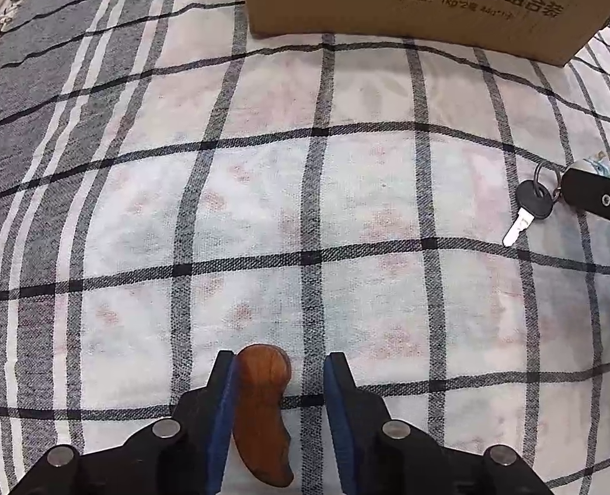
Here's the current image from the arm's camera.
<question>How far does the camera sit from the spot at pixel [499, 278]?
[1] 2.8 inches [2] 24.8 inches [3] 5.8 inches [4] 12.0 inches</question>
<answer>3</answer>
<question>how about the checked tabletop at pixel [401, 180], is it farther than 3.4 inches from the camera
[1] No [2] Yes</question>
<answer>2</answer>
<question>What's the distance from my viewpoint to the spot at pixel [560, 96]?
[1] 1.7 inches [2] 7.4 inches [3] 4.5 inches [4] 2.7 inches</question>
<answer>2</answer>
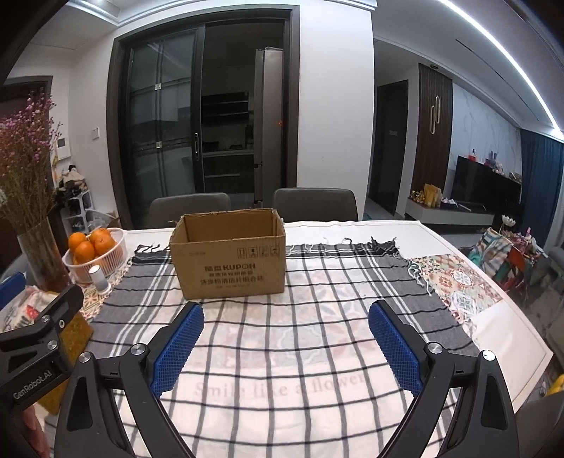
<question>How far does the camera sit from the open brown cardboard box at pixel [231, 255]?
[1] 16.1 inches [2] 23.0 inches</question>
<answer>1</answer>
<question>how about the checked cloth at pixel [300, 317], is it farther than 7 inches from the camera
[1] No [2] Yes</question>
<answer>2</answer>
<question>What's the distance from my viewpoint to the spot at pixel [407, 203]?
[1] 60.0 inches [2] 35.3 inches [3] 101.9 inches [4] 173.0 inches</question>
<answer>3</answer>
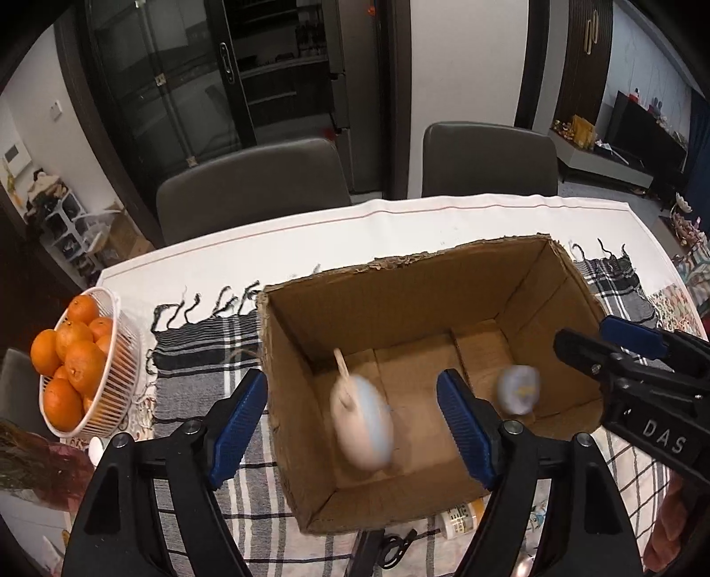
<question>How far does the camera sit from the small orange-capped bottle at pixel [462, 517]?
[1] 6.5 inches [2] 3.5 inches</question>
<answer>1</answer>
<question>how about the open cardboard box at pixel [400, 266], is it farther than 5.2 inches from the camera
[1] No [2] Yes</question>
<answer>2</answer>
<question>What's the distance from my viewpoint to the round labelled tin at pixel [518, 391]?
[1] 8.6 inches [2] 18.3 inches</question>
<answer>1</answer>
